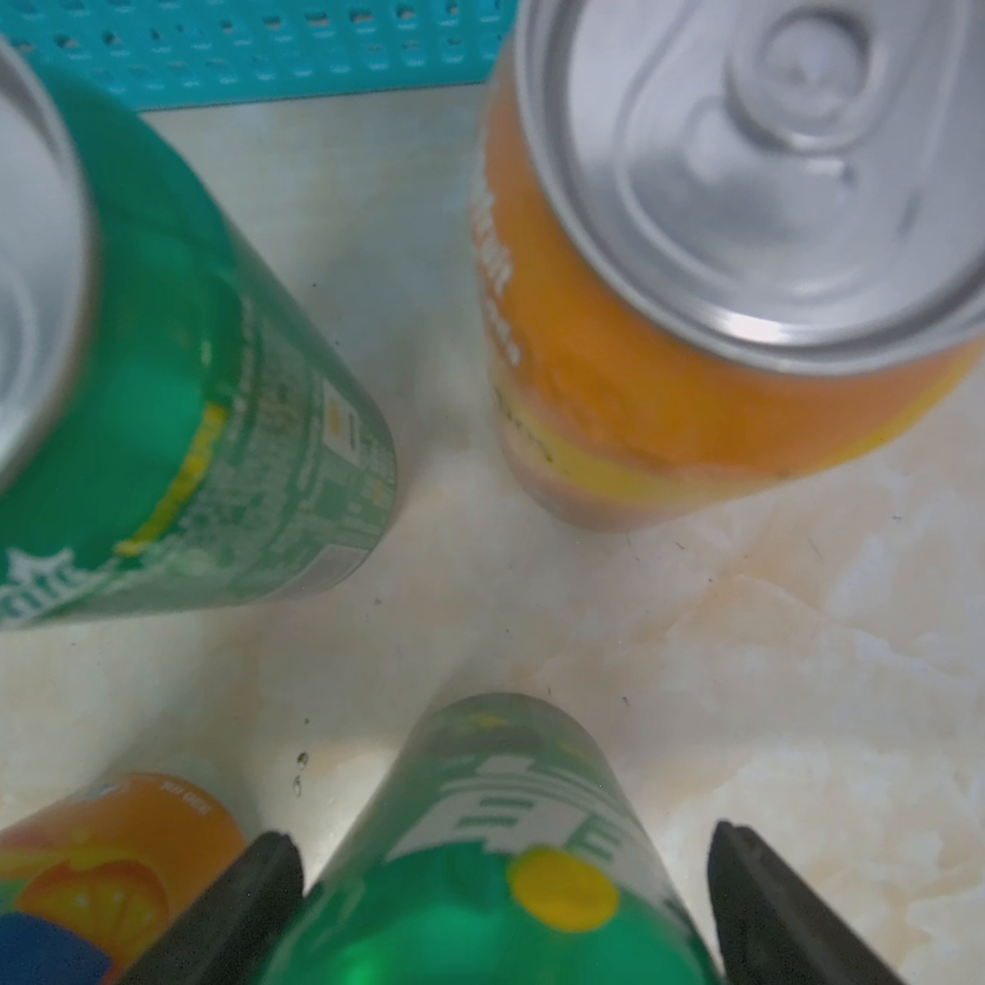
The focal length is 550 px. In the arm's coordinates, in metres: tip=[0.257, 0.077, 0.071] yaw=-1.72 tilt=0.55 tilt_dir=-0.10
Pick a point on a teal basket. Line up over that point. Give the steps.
Teal basket: pixel (171, 52)
Going straight down, the gripper lands at: (517, 739)
Error right in the picture: about -0.090 m
Error up in the picture: about 0.166 m
Picture right, in the arm's axes = (cos(yaw), sin(yaw)) = (cos(-1.72), sin(-1.72)) = (-0.149, -0.989)
Picture up, in the arm's axes = (-sin(yaw), cos(yaw)) = (0.989, -0.149)
Move = error right * picture right + error up * picture up = -0.090 * (-0.149, -0.989) + 0.166 * (0.989, -0.149) = (0.178, 0.064) m
New position = tip + move = (0.257, 0.077) + (0.178, 0.064) = (0.435, 0.141) m
Length of the move = sqrt(0.178^2 + 0.064^2) = 0.189 m
Already lined up (within 0.02 m)? 0.189 >= 0.02, so no
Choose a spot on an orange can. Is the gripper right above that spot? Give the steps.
Orange can: pixel (778, 193)
Going straight down, the gripper lands at: (517, 739)
Error right in the picture: about 0.024 m
Error up in the picture: about 0.072 m
Picture right, in the arm's axes = (cos(yaw), sin(yaw)) = (cos(-1.72), sin(-1.72)) = (-0.149, -0.989)
Picture up, in the arm's axes = (-sin(yaw), cos(yaw)) = (0.989, -0.149)
Move = error right * picture right + error up * picture up = 0.024 * (-0.149, -0.989) + 0.072 * (0.989, -0.149) = (0.068, -0.034) m
New position = tip + move = (0.257, 0.077) + (0.068, -0.034) = (0.325, 0.043) m
Length of the move = sqrt(0.068^2 + (-0.034)^2) = 0.076 m
Lined up (within 0.02 m)? 0.076 >= 0.02, so no
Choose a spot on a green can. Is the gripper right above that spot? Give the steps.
Green can: pixel (51, 415)
Going straight down, the gripper lands at: (517, 739)
Error right in the picture: about -0.041 m
Error up in the picture: about 0.056 m
Picture right, in the arm's axes = (cos(yaw), sin(yaw)) = (cos(-1.72), sin(-1.72)) = (-0.149, -0.989)
Picture up, in the arm's axes = (-sin(yaw), cos(yaw)) = (0.989, -0.149)
Move = error right * picture right + error up * picture up = -0.041 * (-0.149, -0.989) + 0.056 * (0.989, -0.149) = (0.061, 0.032) m
New position = tip + move = (0.257, 0.077) + (0.061, 0.032) = (0.318, 0.109) m
Length of the move = sqrt(0.061^2 + 0.032^2) = 0.069 m
Lined up (within 0.02 m)? 0.069 >= 0.02, so no
